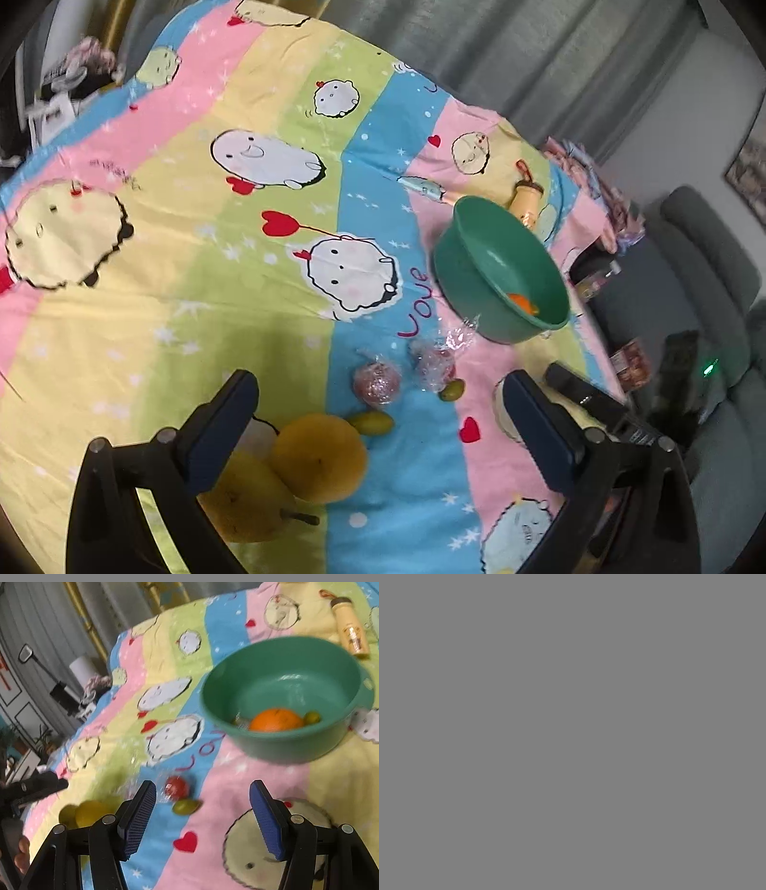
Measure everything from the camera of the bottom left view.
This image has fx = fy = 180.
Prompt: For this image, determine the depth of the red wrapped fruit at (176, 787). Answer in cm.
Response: 20.4

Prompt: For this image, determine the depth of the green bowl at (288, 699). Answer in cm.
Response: 25.0

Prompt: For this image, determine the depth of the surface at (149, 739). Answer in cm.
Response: 34.6

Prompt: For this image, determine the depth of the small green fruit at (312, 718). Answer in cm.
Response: 15.3

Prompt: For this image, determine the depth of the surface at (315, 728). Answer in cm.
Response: 11.9

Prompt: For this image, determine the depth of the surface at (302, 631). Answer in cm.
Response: 32.3

